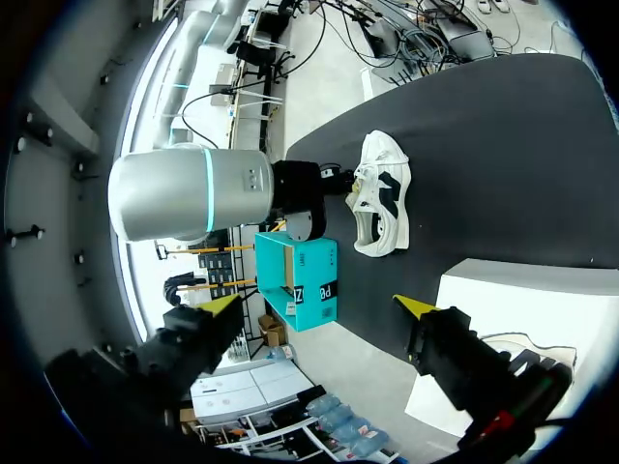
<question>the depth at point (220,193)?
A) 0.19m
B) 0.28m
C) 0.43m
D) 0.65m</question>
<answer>A</answer>
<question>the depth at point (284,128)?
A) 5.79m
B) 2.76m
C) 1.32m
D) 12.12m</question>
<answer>B</answer>
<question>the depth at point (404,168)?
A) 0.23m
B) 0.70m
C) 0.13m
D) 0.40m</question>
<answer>D</answer>
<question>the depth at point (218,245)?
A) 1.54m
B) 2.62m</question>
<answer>B</answer>
